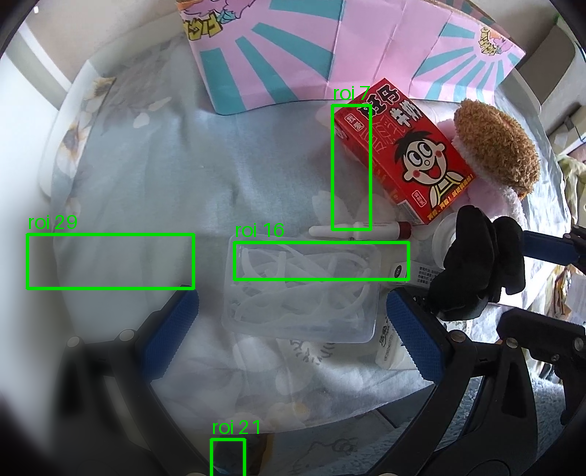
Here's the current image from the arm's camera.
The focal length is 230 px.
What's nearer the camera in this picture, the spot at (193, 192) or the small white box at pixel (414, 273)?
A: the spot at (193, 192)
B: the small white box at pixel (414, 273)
B

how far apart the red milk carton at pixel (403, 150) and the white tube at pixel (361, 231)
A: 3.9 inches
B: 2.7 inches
B

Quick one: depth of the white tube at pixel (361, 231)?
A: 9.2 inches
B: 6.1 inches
B

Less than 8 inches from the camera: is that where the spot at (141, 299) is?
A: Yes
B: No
A

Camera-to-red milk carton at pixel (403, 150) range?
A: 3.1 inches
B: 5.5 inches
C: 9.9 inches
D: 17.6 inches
B

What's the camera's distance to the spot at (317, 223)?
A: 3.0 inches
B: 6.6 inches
B

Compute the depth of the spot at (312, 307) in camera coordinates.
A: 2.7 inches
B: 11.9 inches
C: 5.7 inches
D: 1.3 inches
C

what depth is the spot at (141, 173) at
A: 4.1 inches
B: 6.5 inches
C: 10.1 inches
B

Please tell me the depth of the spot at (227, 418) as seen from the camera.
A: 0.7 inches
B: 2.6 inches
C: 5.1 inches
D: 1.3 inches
C

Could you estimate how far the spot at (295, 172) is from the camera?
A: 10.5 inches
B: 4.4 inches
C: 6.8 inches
C

